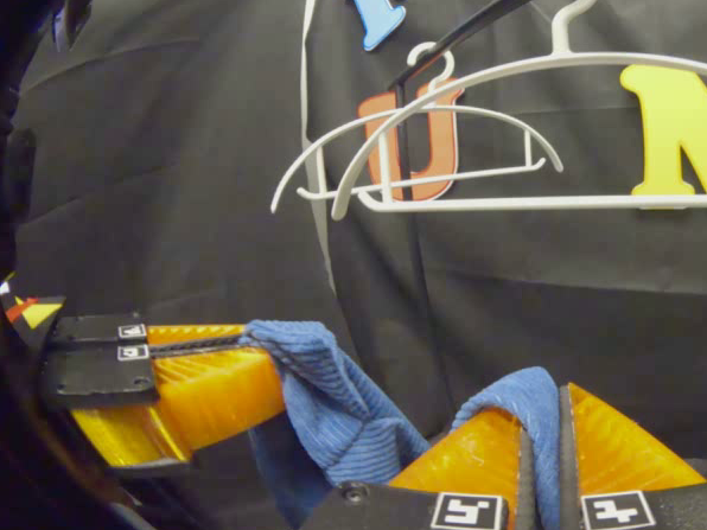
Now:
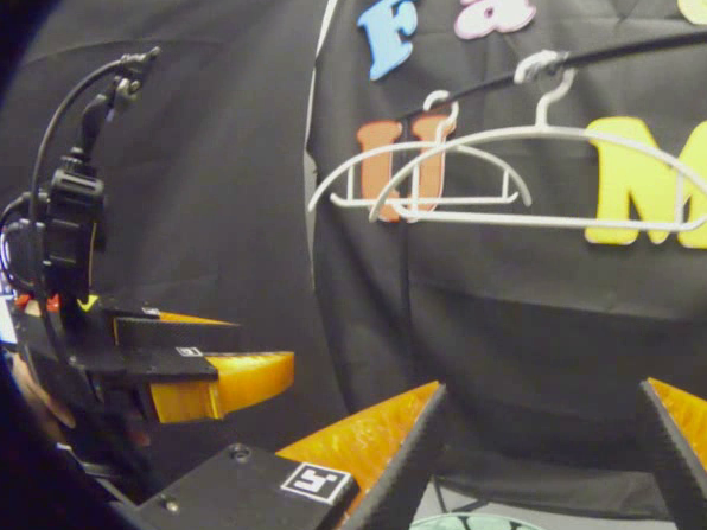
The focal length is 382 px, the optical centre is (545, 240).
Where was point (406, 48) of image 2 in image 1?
[399, 11]
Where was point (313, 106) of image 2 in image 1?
[307, 88]
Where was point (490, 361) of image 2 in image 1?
[534, 352]
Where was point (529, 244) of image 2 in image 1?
[565, 217]
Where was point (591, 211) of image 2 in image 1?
[637, 174]
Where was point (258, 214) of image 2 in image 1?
[260, 212]
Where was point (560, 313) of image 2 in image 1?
[610, 296]
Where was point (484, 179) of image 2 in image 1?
[503, 144]
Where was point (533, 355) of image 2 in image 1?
[582, 344]
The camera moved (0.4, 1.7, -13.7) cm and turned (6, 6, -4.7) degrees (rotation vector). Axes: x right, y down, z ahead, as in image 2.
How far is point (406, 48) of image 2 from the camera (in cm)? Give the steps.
Match in image 1: (399, 11)
Lens distortion: too large to triangulate
Depth by eye ≈ 86.2 cm
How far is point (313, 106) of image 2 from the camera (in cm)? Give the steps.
Match in image 1: (307, 88)
Lens distortion: too large to triangulate
Depth by eye ≈ 97.1 cm
